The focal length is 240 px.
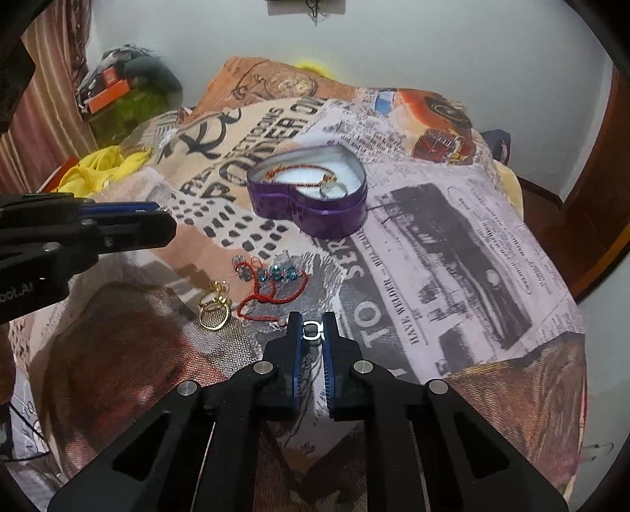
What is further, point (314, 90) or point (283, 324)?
point (314, 90)

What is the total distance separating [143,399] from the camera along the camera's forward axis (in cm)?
9.2

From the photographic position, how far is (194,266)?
0.160m

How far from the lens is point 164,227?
4.13 inches

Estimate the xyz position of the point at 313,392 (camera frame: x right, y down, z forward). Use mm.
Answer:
(3, 65, 107)

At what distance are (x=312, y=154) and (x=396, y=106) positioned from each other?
0.479m

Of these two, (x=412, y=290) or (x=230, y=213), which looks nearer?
(x=412, y=290)

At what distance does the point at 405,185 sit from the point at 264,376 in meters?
0.213

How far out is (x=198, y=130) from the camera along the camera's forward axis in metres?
0.280

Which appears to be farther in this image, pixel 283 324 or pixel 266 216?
pixel 266 216

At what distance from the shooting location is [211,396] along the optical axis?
0.206 ft

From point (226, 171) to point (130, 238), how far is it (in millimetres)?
166

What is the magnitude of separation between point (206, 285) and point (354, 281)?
9.7 cm

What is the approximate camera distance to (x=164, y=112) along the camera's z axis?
1.281 m

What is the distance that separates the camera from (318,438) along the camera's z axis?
0.296 feet

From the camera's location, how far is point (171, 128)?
0.773 m

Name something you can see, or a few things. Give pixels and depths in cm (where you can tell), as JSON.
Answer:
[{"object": "beaded bracelet", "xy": [299, 173]}, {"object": "gold ring", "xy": [215, 309]}, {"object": "printed cloth", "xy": [453, 236], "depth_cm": 16.9}, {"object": "plain ring", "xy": [333, 190]}, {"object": "small silver ring", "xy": [312, 330]}, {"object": "purple heart-shaped tin", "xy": [315, 213], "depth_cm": 16.2}]

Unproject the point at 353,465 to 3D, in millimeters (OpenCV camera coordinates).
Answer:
(21, 91, 78)
